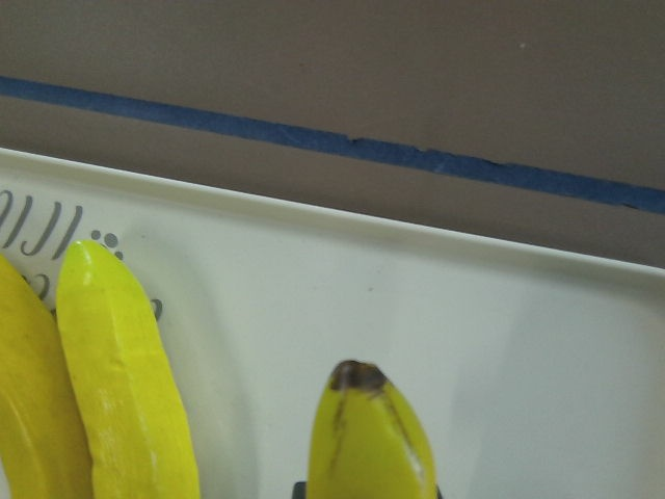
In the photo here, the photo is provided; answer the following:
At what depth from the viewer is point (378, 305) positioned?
0.21 meters

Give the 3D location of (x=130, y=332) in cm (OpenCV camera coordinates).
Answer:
(-8.4, 3.3, 20.0)

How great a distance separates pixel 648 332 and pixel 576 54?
11.9cm

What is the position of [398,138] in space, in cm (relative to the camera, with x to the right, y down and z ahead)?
(2.9, -5.0, 21.4)

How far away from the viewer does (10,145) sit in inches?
9.68

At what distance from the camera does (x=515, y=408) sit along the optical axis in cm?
19.5

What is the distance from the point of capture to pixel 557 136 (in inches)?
8.02

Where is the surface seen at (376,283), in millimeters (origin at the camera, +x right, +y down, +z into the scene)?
(19, 13, 209)

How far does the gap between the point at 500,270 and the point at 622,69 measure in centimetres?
9.9

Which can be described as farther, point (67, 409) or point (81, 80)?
point (81, 80)

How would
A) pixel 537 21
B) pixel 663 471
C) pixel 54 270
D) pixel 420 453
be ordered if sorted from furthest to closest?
pixel 54 270, pixel 537 21, pixel 663 471, pixel 420 453

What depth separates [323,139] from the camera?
0.721 feet

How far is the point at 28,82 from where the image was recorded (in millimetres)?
247

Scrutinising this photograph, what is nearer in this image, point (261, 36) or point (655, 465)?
point (655, 465)

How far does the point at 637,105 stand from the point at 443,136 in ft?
0.26

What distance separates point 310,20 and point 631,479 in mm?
237

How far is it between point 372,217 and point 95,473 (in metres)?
0.15

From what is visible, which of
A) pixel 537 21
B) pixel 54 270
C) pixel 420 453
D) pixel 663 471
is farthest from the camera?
pixel 54 270

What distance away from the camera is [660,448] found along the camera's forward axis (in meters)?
0.18

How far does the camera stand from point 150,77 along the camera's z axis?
23.6 centimetres

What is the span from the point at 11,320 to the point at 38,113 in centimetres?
10.7

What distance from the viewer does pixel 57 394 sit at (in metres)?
0.20

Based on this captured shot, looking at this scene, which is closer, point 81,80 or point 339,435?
point 339,435
